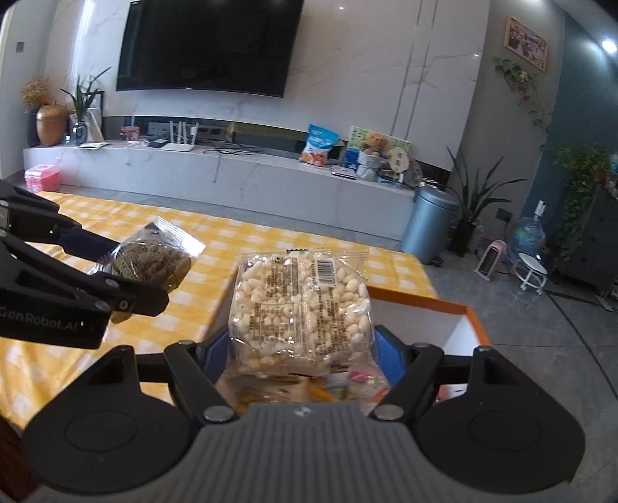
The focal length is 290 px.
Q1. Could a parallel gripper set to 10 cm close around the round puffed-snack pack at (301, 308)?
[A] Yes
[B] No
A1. A

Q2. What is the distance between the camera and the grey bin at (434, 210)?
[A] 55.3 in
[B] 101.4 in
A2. A

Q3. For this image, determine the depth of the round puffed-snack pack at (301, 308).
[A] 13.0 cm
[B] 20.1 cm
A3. A

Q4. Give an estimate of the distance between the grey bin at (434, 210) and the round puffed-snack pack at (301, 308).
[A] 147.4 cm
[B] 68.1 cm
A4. A

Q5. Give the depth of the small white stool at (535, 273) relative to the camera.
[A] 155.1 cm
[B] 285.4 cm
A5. A

